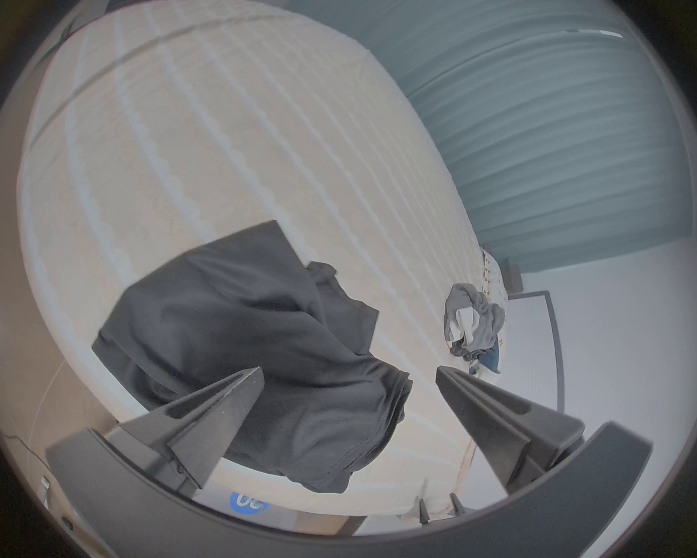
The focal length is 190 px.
real distance the point at (369, 320) to the point at (247, 289): 16.6 centimeters.
estimated depth of the point at (460, 166): 112.8 centimeters.
the point at (247, 289) distance from lens: 15.2 centimeters.
the point at (259, 190) depth: 18.6 centimeters.
farthest of the point at (328, 165) and the point at (204, 186): The point at (328, 165).
distance between the point at (259, 190) and the point at (328, 165): 13.1 centimeters.
depth of the point at (369, 320): 25.7 centimeters.
